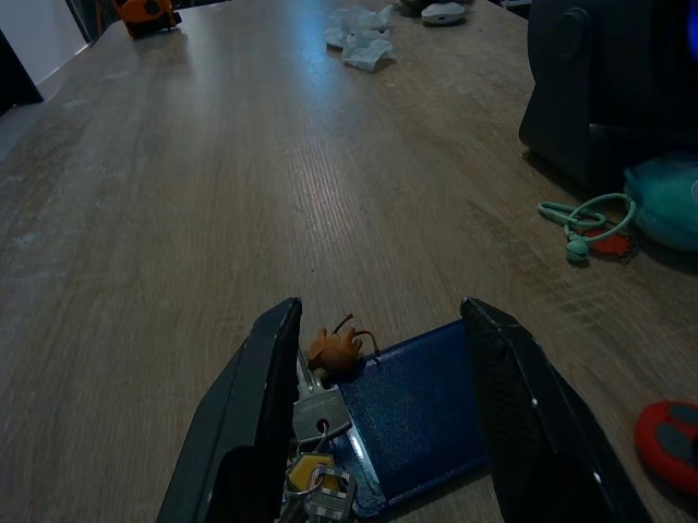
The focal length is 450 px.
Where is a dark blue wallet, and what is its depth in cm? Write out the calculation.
Pixel: (412, 440)
Edge pixels: (381, 352), (438, 485)
Size in pixels = sqrt((438 - 381)**2 + (485 - 352)**2) = 145 px
Physical size ~ 6.5 cm
Depth = focal length * physical size / size in pixels = 450 * 6.5 / 145 = 20.2 cm
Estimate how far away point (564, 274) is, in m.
0.249
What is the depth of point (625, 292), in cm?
23.4
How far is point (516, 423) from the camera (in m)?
0.079
